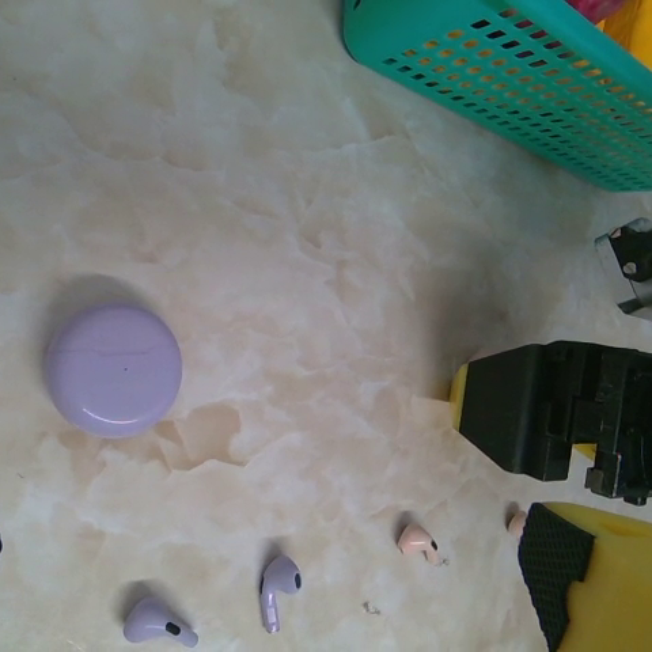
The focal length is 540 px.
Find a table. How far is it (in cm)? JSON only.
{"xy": [237, 204], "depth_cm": 24.2}
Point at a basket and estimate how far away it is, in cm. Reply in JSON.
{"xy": [481, 68], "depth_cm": 26.2}
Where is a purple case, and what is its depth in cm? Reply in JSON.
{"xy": [113, 368], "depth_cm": 18.6}
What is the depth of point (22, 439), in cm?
18.8
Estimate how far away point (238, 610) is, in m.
0.226
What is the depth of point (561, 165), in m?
0.375
